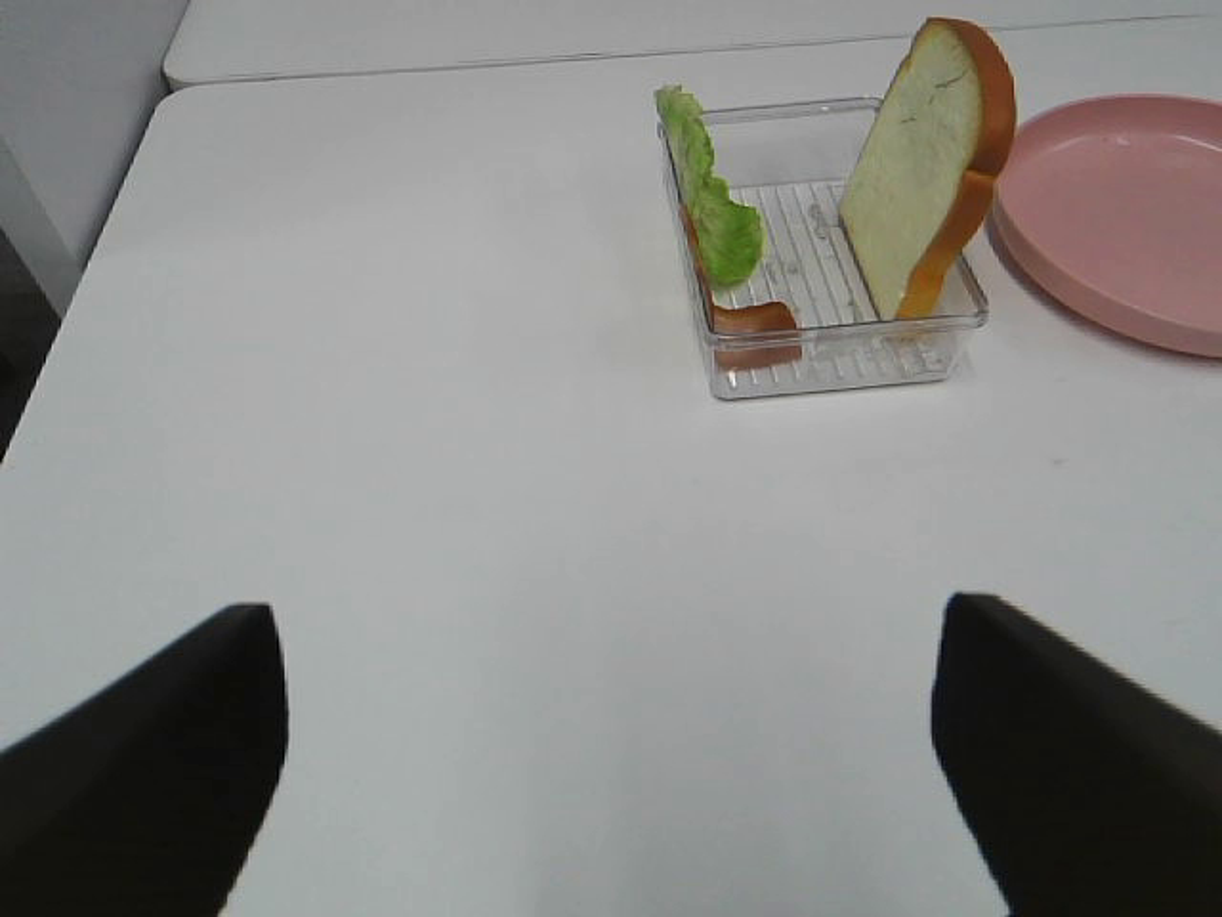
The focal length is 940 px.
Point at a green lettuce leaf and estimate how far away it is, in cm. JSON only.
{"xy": [728, 224], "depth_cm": 49.4}
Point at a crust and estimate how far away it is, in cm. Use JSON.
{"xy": [999, 115], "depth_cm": 41.0}
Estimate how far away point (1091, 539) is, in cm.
41.3
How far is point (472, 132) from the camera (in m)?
0.631
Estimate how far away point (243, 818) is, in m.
0.107
